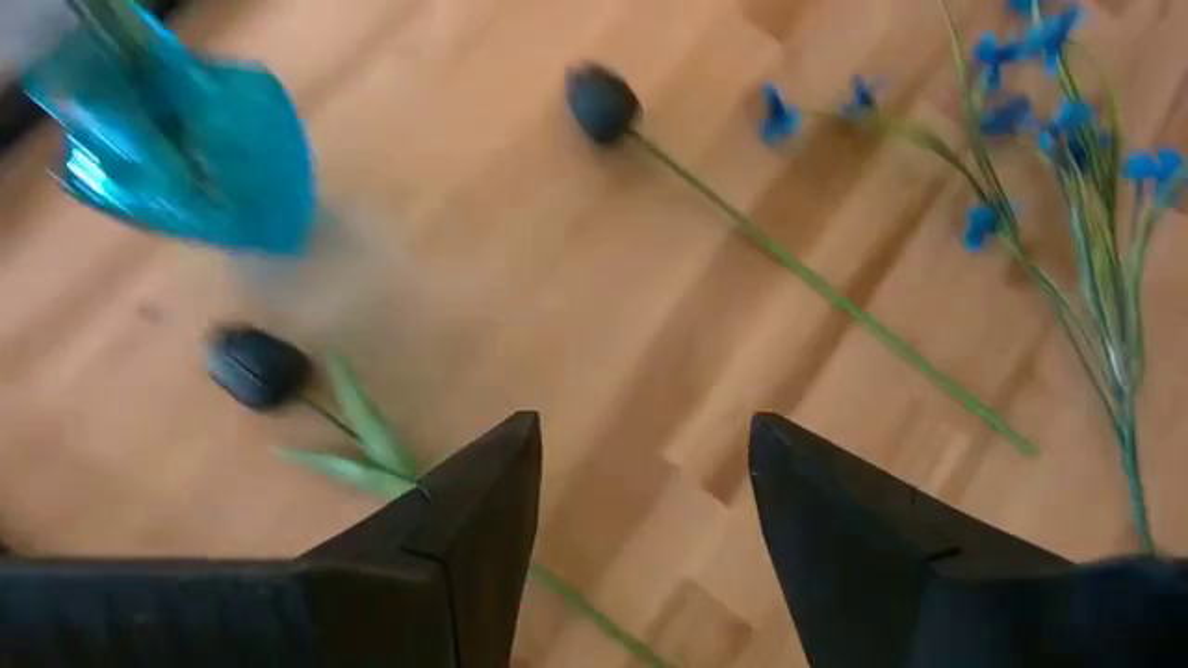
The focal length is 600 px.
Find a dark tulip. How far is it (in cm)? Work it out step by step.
Position in the image: (604, 102)
Edges: (569, 72), (628, 131)
Size in pixels = √((628 − 569)² + (131 − 72)²) = 83 px
Real size ≈ 4.7 cm
Depth = focal length × real size ÷ size in pixels = 600 × 4.7 ÷ 83 = 34.0 cm
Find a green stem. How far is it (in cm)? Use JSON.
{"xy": [739, 219], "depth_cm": 34.6}
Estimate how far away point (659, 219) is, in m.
0.341
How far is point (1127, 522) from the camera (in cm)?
33.0
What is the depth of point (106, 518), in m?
0.280
